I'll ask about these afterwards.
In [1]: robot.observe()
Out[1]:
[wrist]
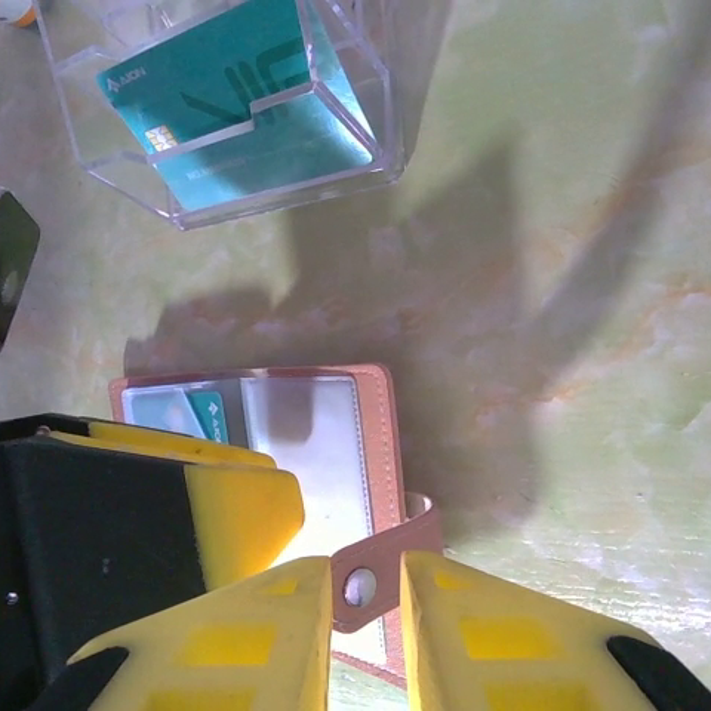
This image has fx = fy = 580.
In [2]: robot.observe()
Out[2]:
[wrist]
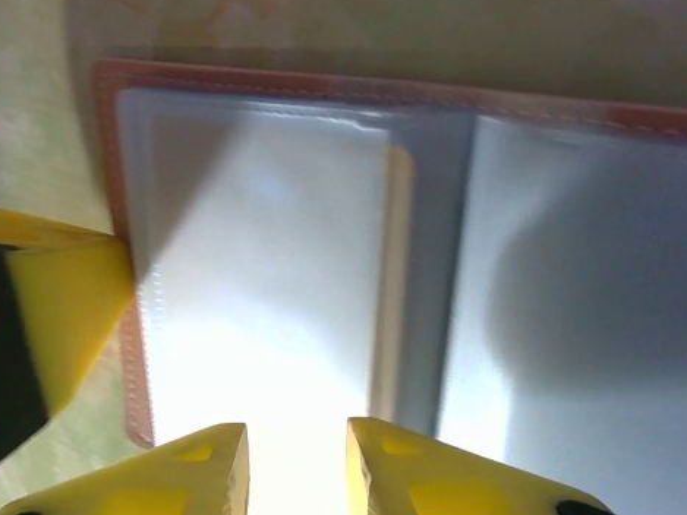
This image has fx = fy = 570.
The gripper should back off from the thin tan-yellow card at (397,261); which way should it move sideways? left
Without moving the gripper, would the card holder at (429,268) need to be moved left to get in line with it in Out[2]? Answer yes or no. yes
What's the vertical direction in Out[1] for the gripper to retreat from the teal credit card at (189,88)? down
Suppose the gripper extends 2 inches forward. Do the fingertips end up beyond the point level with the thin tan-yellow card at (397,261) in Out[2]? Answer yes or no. yes
